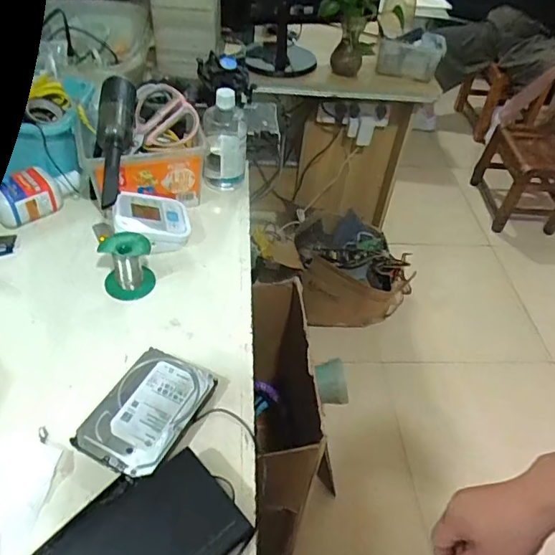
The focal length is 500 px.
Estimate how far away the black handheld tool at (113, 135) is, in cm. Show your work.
Edges: (118, 76), (104, 210)
Physical size across the view ≈ 19.0 cm
Size in the image = sqrt((118 - 104)^2 + (210 - 76)^2) = 135 px
Distance from the camera = focal length * physical size / size in the image = 500 * 19.0 / 135 = 70.4 cm
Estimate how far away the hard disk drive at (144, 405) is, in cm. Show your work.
Edges: (184, 361), (104, 465)
Physical size across the view ≈ 15.1 cm
Size in the image = sqrt((184 - 104)^2 + (465 - 361)^2) = 131 px
Distance from the camera = focal length * physical size / size in the image = 500 * 15.1 / 131 = 57.6 cm
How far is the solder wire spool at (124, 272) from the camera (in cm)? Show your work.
Edges: (126, 232), (126, 301)
Physical size across the view ≈ 9.6 cm
Size in the image = 301 - 232 = 69 px
Distance from the camera = focal length * physical size / size in the image = 500 * 9.6 / 69 = 69.6 cm
